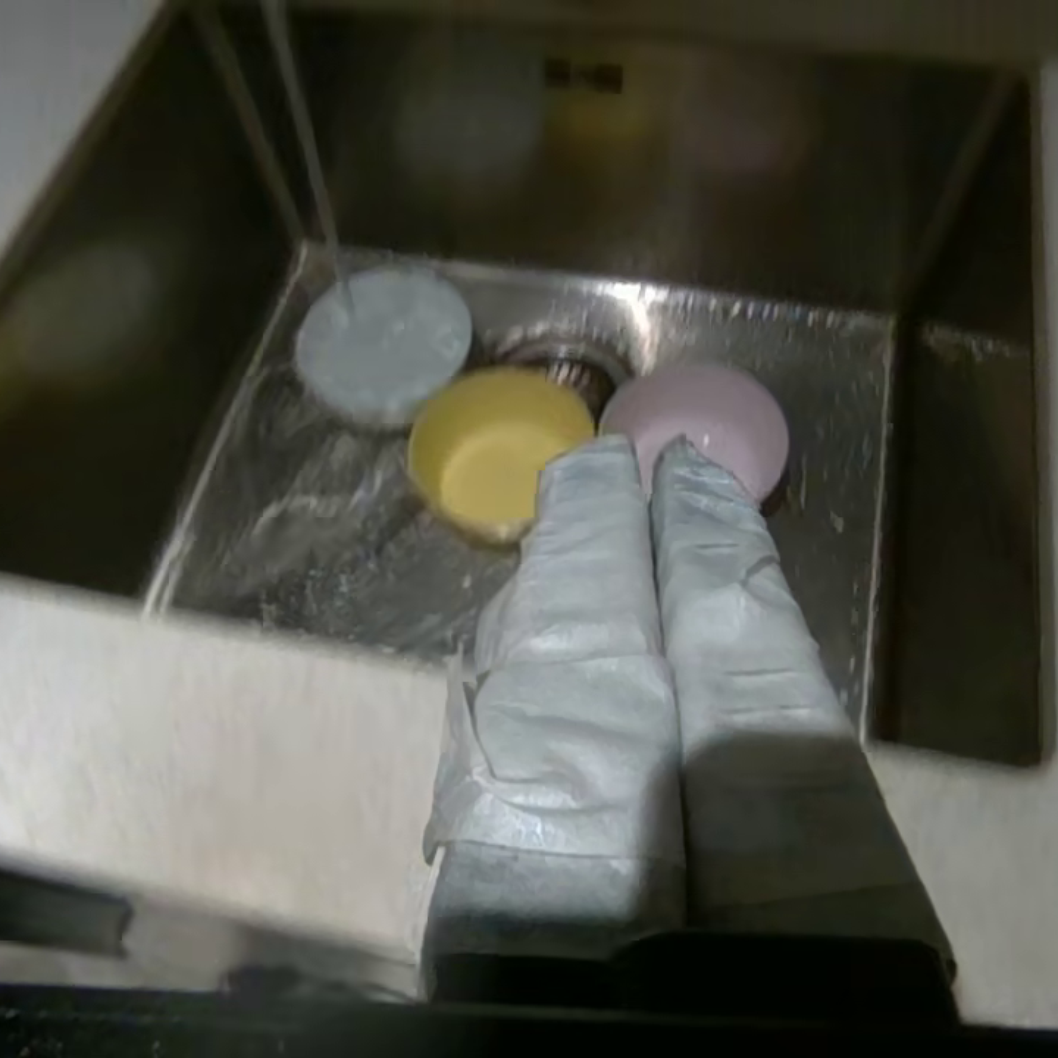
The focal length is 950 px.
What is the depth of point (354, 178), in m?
0.64
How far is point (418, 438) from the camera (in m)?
0.57
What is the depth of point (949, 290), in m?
0.55
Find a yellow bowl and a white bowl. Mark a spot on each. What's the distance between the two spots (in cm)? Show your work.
Yellow bowl: at (488, 448), depth: about 59.3 cm
White bowl: at (384, 341), depth: about 61.1 cm
Gap in the image plane: about 9.8 cm
Depth gap = 61.1 - 59.3 = 1.8 cm
Straight-line distance = sqrt(gap in the image plane^2 + depth gap^2) = sqrt(9.8^2 + 1.8^2) = 10.0 cm
